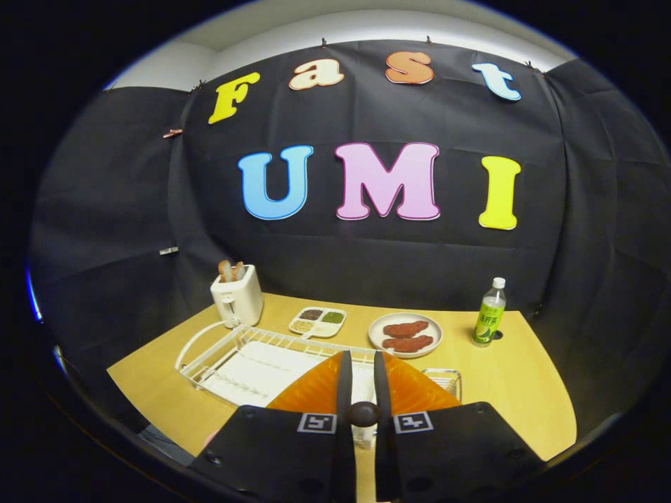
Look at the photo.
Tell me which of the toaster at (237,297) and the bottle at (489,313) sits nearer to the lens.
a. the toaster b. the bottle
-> b.
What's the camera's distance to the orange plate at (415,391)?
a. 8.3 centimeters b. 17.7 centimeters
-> a.
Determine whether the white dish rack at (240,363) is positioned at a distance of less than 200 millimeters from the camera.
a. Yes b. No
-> b.
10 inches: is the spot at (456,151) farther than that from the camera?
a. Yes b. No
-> a.
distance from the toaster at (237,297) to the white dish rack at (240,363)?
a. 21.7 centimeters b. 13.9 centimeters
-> a.
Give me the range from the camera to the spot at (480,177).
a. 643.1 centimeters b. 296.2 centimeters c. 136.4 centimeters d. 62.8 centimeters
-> d.
